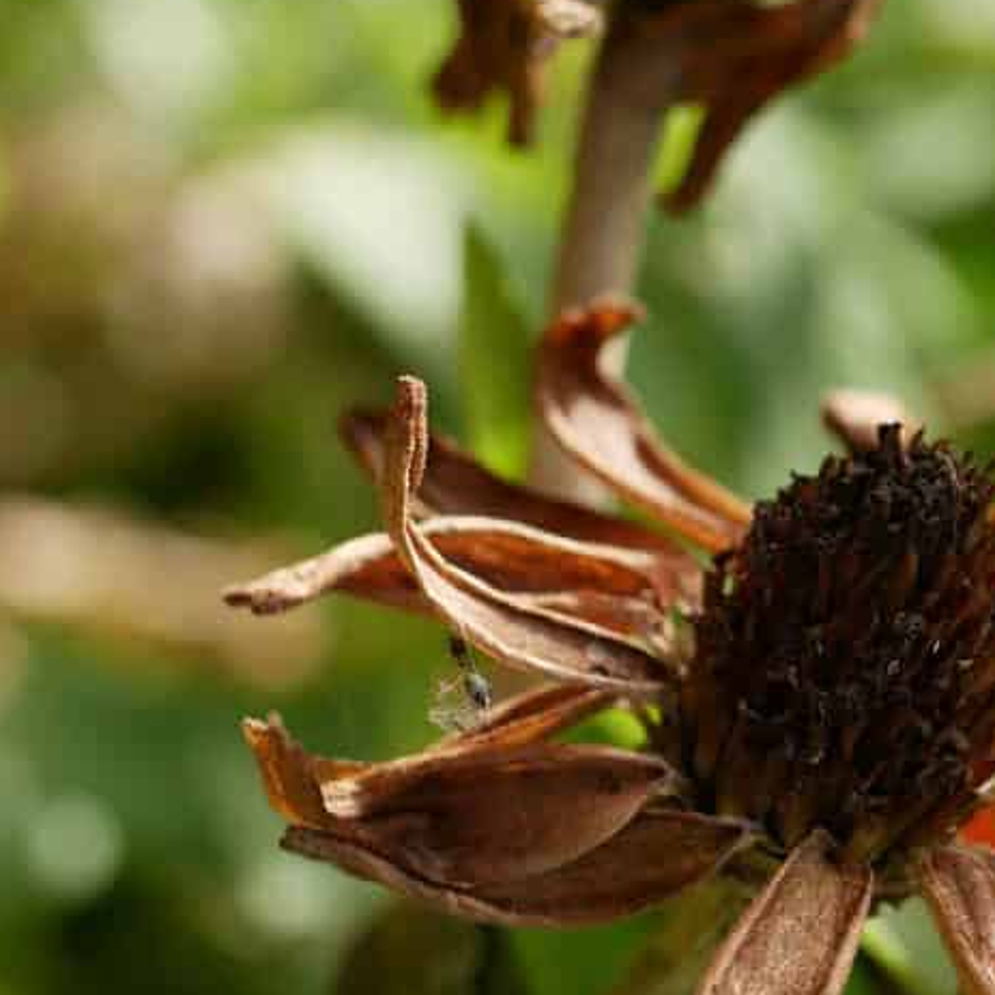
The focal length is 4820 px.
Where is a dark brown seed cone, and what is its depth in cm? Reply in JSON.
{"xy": [858, 652], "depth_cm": 18.5}
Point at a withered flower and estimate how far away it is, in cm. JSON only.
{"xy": [772, 748], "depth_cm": 18.3}
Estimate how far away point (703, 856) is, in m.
0.179
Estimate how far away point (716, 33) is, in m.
0.210
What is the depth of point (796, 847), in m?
0.179
